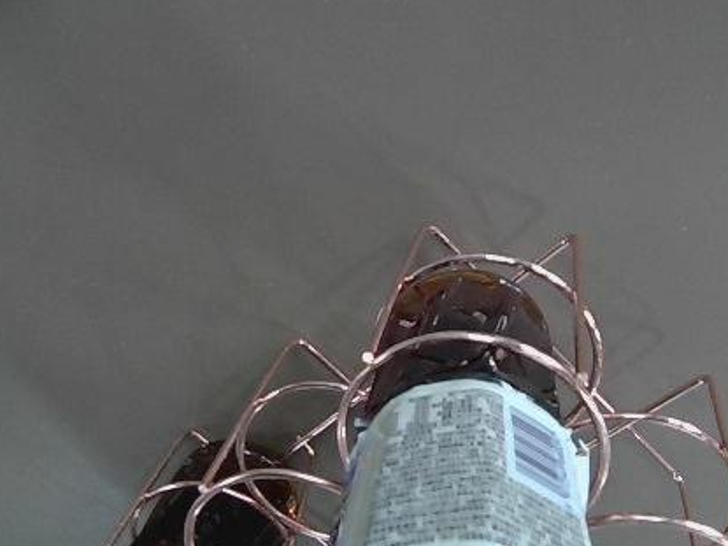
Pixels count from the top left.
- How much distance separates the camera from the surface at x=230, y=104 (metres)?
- about 0.338 metres
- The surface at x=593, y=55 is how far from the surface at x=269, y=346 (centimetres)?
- about 19.3 centimetres
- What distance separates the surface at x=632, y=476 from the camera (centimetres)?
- about 39.7 centimetres
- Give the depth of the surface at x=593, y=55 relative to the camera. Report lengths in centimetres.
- about 31.4 centimetres
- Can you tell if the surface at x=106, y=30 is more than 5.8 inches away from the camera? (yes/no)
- yes
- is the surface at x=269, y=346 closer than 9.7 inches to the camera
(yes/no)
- no
